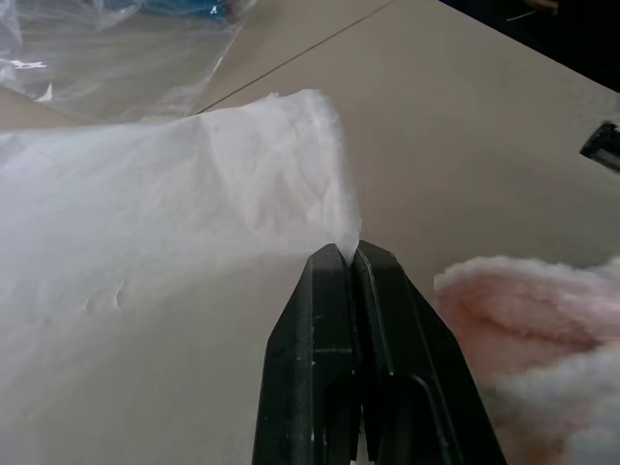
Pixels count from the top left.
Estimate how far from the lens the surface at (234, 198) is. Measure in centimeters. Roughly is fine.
13 cm
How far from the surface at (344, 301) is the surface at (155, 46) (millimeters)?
299 mm
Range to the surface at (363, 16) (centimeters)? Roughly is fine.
44 cm
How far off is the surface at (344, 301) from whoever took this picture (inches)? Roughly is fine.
3 in
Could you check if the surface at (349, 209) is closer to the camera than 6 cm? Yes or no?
no
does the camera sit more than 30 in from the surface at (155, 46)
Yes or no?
no
